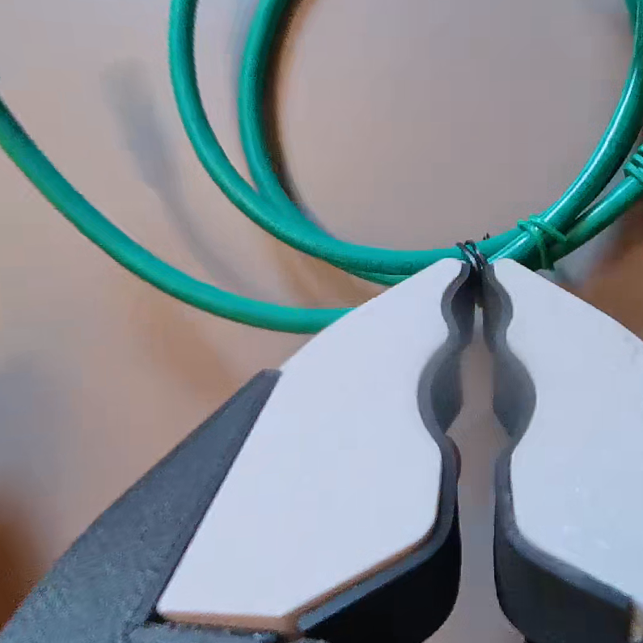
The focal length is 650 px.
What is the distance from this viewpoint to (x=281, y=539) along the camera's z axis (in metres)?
0.075

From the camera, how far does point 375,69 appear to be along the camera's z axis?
17.4 centimetres

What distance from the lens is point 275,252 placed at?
0.601 feet

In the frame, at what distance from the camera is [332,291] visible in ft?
0.587

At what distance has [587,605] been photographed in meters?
0.063

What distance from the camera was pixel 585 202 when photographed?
14.8 centimetres
